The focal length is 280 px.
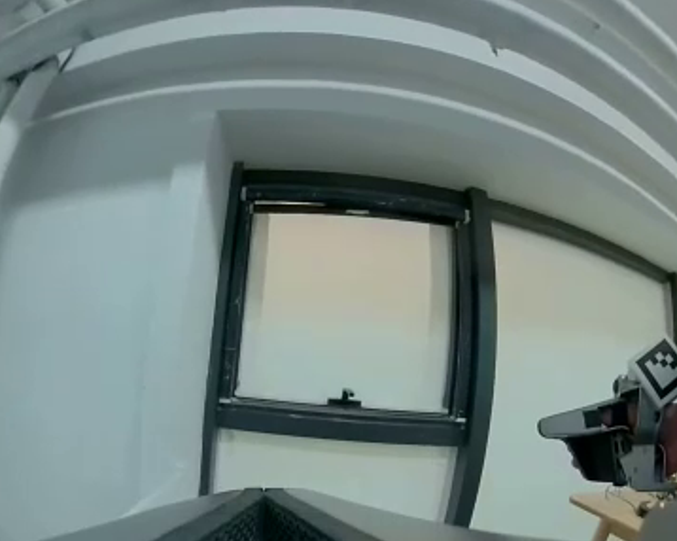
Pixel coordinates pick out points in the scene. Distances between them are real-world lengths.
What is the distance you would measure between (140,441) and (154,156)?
0.782m

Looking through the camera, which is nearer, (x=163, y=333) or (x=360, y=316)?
(x=163, y=333)

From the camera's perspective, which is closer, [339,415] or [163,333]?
[163,333]

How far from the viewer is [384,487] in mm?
828

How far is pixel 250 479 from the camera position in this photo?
75.1cm

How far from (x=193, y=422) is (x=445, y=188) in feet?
3.972

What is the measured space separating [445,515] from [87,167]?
1701 millimetres

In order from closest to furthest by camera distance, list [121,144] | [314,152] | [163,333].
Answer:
1. [163,333]
2. [121,144]
3. [314,152]

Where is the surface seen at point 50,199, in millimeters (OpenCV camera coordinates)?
(-864, -298, 632)

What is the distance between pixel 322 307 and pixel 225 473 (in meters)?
0.676

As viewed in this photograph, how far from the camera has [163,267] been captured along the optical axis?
60.2 cm

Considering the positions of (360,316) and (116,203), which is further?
(360,316)

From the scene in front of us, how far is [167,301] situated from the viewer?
1.894 feet

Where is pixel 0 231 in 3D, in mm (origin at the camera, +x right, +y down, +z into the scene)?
(-1092, -234, 569)

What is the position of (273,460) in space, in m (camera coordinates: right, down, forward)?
(-0.189, 0.623, 0.786)

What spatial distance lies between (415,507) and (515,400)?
0.552 m

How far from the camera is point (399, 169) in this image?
3.561ft

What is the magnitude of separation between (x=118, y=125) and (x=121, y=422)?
0.914 m

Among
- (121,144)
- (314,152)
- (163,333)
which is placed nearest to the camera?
(163,333)

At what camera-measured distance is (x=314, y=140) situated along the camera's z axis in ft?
3.080

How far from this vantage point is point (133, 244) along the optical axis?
62.6 centimetres

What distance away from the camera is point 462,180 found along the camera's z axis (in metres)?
1.123

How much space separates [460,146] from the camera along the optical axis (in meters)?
0.950
